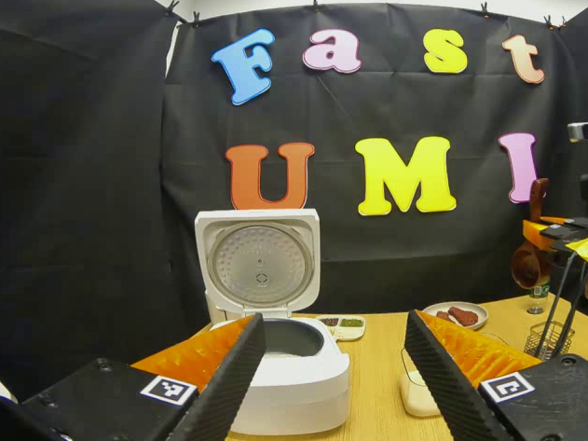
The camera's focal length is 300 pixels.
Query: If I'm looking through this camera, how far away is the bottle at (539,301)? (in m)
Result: About 0.599 m
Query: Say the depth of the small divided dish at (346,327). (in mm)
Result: About 765 mm
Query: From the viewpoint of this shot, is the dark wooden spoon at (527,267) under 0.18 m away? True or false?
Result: False
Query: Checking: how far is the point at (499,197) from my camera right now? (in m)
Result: About 0.847 m
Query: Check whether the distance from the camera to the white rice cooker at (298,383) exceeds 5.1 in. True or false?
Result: True
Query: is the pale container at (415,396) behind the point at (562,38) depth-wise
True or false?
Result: False
